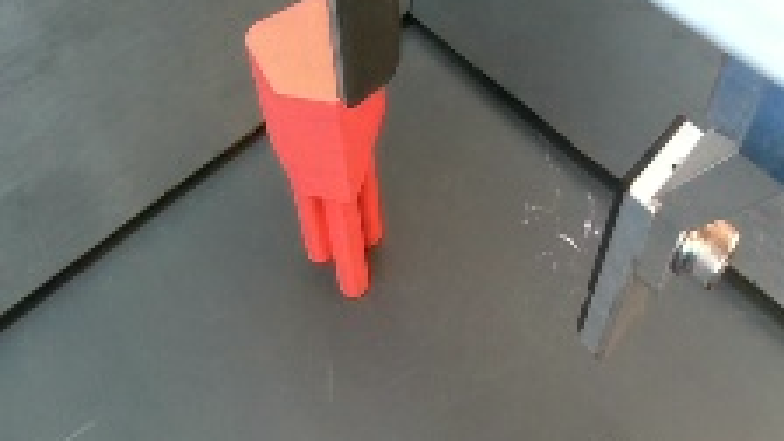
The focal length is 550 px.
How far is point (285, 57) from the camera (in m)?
0.215
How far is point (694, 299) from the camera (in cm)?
28.5
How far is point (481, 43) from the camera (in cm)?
36.0
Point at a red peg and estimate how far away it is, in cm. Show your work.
Location: (323, 145)
Endpoints: (281, 163), (375, 133)
Span in the image = √((375 − 281)² + (163 − 133)²) = 99 px
Physical span ≈ 4.0 cm
Depth = focal length × physical span / span in the image = 550 × 4.0 / 99 = 22.2 cm
